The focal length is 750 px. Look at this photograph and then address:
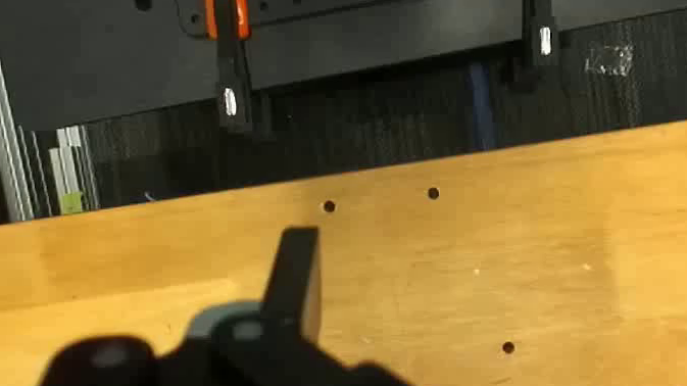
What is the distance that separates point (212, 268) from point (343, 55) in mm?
193

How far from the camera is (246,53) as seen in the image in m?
0.584

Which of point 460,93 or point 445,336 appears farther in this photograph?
point 460,93

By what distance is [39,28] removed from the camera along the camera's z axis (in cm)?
60.7

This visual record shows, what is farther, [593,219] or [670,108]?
[670,108]

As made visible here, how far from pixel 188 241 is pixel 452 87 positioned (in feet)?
2.872

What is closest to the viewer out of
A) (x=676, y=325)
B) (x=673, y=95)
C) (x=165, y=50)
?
(x=676, y=325)

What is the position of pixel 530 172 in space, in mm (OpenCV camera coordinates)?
(141, -16, 555)

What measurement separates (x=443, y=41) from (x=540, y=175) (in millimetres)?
125

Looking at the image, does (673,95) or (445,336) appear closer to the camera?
(445,336)

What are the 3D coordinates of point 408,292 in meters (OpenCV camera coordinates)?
(0.050, 0.076, 0.566)

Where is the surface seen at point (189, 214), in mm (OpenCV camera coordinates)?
(-119, 17, 590)

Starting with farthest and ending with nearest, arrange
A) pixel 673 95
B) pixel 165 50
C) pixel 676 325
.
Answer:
pixel 673 95, pixel 165 50, pixel 676 325

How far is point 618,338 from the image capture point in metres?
0.549

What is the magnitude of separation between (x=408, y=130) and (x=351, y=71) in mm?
816

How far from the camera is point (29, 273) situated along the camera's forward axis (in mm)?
609

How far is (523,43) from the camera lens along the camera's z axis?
56.5cm

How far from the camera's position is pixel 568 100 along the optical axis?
1.341 metres

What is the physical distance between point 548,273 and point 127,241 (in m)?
0.326

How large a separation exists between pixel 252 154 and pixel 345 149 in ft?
0.578

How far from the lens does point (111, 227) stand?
0.599 meters

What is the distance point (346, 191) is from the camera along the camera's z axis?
1.885ft

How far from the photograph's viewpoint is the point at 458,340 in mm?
563
